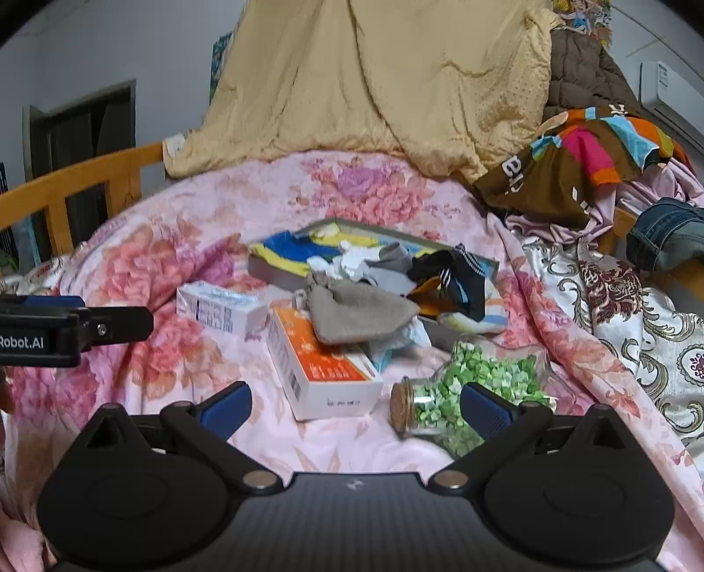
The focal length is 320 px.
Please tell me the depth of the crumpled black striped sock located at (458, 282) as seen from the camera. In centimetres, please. The camera is 35.8 cm from the crumpled black striped sock located at (458, 282).
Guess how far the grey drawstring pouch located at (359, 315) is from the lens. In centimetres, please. The grey drawstring pouch located at (359, 315) sits about 34.1 cm away.
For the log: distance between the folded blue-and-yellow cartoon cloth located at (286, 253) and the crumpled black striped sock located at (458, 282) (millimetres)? 322 mm or so.
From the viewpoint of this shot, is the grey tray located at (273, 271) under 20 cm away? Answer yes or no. No
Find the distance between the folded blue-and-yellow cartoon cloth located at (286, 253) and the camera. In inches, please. 22.2 in or so.
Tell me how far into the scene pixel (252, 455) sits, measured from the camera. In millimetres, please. The camera is 238 mm from pixel (252, 455).
